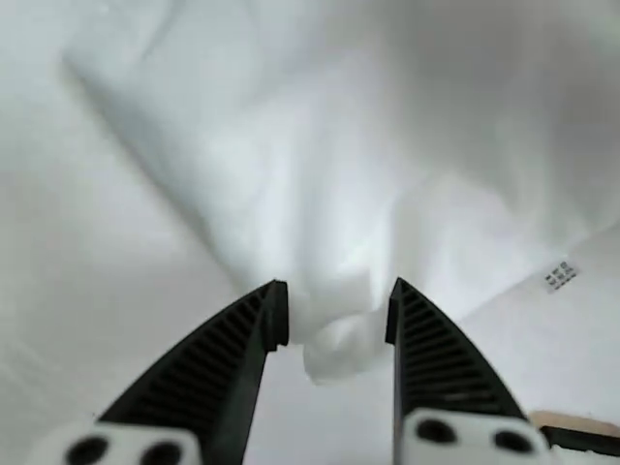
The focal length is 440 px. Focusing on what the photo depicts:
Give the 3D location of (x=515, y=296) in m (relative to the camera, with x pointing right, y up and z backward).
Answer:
(0.084, -0.027, -0.172)

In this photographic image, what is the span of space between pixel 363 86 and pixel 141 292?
0.379 feet

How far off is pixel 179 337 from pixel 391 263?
0.093 m

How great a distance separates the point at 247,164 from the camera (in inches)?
6.20

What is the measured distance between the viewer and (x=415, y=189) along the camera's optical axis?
158 millimetres

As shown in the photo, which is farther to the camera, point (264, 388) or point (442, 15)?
point (264, 388)

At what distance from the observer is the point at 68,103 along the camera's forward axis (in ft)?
0.488

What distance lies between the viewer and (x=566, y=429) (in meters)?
0.191

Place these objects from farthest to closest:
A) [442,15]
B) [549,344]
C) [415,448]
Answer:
1. [549,344]
2. [442,15]
3. [415,448]

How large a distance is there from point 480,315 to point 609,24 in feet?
0.354

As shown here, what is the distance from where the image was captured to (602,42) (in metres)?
0.136

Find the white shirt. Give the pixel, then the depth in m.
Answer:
[387,145], 0.154 m

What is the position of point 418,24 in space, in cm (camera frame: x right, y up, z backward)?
(3.7, 6.2, -13.6)

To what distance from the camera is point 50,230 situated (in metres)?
0.167

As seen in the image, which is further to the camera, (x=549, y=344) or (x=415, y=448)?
(x=549, y=344)

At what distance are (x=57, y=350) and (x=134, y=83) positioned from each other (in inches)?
4.69

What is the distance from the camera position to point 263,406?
197mm

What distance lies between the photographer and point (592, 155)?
0.150m
